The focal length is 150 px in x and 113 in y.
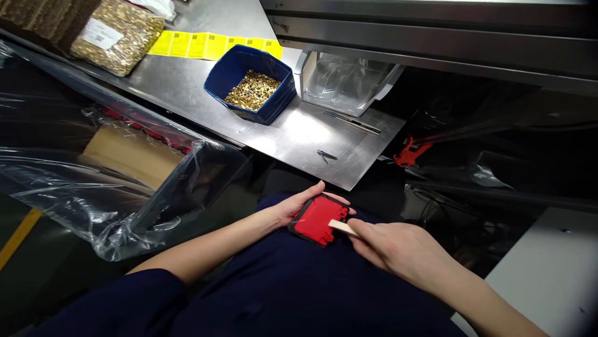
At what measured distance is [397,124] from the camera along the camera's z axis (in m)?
0.39

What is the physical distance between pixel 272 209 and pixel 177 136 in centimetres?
30.7

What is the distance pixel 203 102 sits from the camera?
1.331ft

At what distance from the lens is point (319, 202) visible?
10.47 inches

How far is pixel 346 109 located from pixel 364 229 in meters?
0.36

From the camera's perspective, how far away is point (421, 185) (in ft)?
3.16

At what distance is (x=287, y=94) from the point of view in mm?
351

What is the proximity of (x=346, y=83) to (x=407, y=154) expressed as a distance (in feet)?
1.05

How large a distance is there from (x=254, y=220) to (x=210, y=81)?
39.8 centimetres

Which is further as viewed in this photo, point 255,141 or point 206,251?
point 255,141

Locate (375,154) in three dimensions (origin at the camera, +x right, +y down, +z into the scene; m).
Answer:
(0.185, -0.049, 0.391)

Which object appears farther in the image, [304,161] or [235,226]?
[304,161]

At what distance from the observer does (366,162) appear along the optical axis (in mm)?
391

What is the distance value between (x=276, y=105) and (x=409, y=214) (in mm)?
1169

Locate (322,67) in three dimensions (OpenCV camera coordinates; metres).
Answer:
(0.045, -0.334, 0.371)

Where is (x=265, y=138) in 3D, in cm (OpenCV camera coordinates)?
(-10.8, -10.8, 40.1)

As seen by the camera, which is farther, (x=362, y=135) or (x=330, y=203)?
(x=362, y=135)

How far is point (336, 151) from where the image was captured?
39.1 centimetres

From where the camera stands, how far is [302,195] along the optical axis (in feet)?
0.86

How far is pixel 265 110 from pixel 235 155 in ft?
0.71

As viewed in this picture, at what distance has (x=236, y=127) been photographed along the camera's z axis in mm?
403
